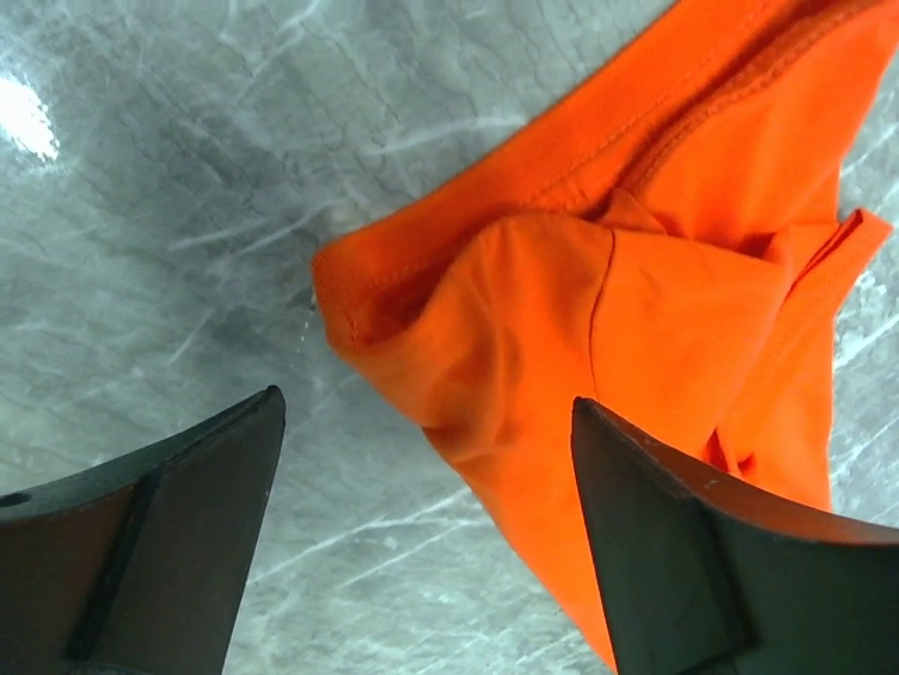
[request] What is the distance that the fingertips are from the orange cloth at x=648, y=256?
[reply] 7.7 cm
